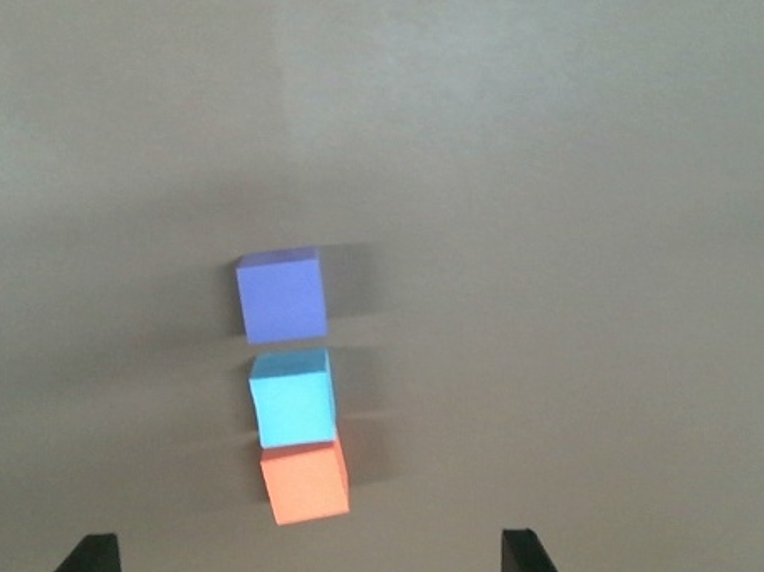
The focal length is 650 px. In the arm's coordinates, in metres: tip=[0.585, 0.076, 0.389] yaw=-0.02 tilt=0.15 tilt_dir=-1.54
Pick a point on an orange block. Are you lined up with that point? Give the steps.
Orange block: pixel (307, 482)
Spot straight below the gripper: (332, 255)
Offset right in the picture ≈ -0.023 m
Offset up in the picture ≈ -0.179 m
Picture right, in the arm's axes = (cos(yaw), sin(yaw)) = (cos(-0.02), sin(-0.02)) = (1.000, -0.020)
Picture up, in the arm's axes = (-sin(yaw), cos(yaw)) = (0.020, 1.000)
Move = offset right * picture right + offset up * picture up = -0.023 * (1.000, -0.020) + (-0.179) * (0.020, 1.000) = (-0.027, -0.179) m
New position = tip + move = (0.585, 0.076) + (-0.027, -0.179) = (0.558, -0.103) m
Distance to move = sqrt((-0.027)^2 + (-0.179)^2) = 0.181 m
Lined up (within 0.02 m)? 0.181 >= 0.02, so no
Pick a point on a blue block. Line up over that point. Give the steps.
Blue block: pixel (281, 287)
Spot straight below the gripper: (332, 255)
Offset right in the picture ≈ -0.038 m
Offset up in the picture ≈ -0.013 m
Picture right, in the arm's axes = (cos(yaw), sin(yaw)) = (cos(-0.02), sin(-0.02)) = (1.000, -0.020)
Picture up, in the arm's axes = (-sin(yaw), cos(yaw)) = (0.020, 1.000)
Move = offset right * picture right + offset up * picture up = -0.038 * (1.000, -0.020) + (-0.013) * (0.020, 1.000) = (-0.038, -0.012) m
New position = tip + move = (0.585, 0.076) + (-0.038, -0.012) = (0.547, 0.064) m
Distance to move = sqrt((-0.038)^2 + (-0.012)^2) = 0.040 m
Lined up to begin with (within 0.02 m)? 0.040 >= 0.02, so no
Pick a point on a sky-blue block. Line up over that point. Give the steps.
Sky-blue block: pixel (292, 391)
Spot straight below the gripper: (332, 255)
Offset right in the picture ≈ -0.032 m
Offset up in the picture ≈ -0.097 m
Picture right, in the arm's axes = (cos(yaw), sin(yaw)) = (cos(-0.02), sin(-0.02)) = (1.000, -0.020)
Picture up, in the arm's axes = (-sin(yaw), cos(yaw)) = (0.020, 1.000)
Move = offset right * picture right + offset up * picture up = -0.032 * (1.000, -0.020) + (-0.097) * (0.020, 1.000) = (-0.034, -0.096) m
New position = tip + move = (0.585, 0.076) + (-0.034, -0.096) = (0.551, -0.020) m
Distance to move = sqrt((-0.034)^2 + (-0.096)^2) = 0.102 m
Lined up to begin with (within 0.02 m)? 0.102 >= 0.02, so no
